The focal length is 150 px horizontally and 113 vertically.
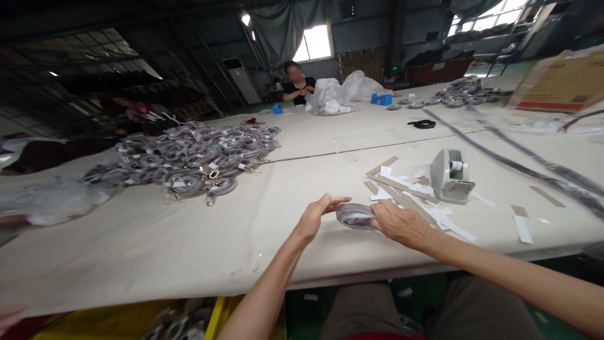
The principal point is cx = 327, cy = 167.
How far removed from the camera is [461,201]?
406mm

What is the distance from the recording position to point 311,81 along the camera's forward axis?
1802 mm

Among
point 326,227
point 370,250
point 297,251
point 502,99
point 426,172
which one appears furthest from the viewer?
point 502,99

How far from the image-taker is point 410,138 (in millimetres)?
745

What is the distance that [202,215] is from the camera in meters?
0.506

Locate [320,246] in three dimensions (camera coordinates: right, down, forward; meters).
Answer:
(-0.018, 0.256, 0.369)

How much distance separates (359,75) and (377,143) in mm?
1146

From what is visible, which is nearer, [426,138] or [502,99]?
[426,138]

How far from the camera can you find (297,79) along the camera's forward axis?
168.1 centimetres

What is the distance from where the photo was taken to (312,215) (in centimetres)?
27.2

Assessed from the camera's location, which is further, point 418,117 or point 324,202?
point 418,117

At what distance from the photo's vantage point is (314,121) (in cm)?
116.3

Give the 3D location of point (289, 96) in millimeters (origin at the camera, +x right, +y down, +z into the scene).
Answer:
(-433, -1043, 1689)

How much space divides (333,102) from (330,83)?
0.194 m

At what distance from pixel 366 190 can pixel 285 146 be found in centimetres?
57.7

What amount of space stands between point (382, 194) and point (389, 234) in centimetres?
22.2

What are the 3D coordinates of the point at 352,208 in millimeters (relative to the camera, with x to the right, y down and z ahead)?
(47, 106, 294)

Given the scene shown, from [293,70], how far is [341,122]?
42.49 inches

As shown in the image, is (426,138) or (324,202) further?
(426,138)

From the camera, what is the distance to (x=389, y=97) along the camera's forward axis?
123.2 cm

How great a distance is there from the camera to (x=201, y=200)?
56.6 centimetres

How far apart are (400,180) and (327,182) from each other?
0.824ft

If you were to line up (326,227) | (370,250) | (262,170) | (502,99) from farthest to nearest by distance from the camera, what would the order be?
(502,99) > (262,170) > (326,227) > (370,250)
